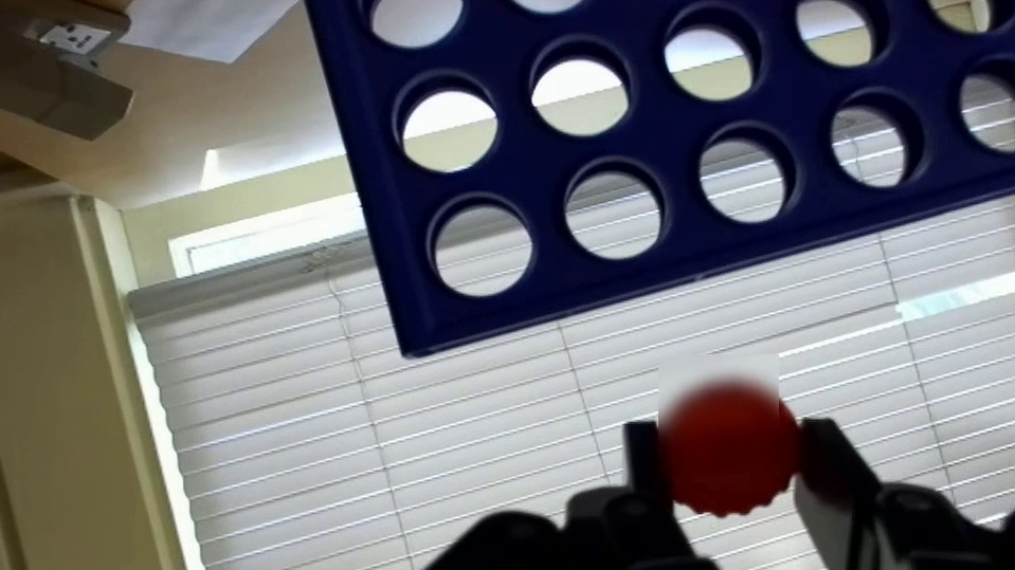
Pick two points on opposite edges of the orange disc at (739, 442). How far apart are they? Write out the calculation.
Real size ≈ 2.9 cm
Edge pixels: (659, 449), (799, 438)
Apparent size = √((799 − 659)² + (449 − 438)²) = 140 px
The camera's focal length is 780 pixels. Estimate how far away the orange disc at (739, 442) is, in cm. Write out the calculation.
Distance from the camera = focal length × real size / apparent size = 780 × 2.9 / 140 = 16.2 cm
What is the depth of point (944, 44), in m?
0.20
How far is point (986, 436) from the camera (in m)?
0.76
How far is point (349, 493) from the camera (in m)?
0.71
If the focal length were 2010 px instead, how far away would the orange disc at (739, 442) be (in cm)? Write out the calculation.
Distance from the camera = focal length × real size / apparent size = 2010 × 2.9 / 140 = 41.6 cm
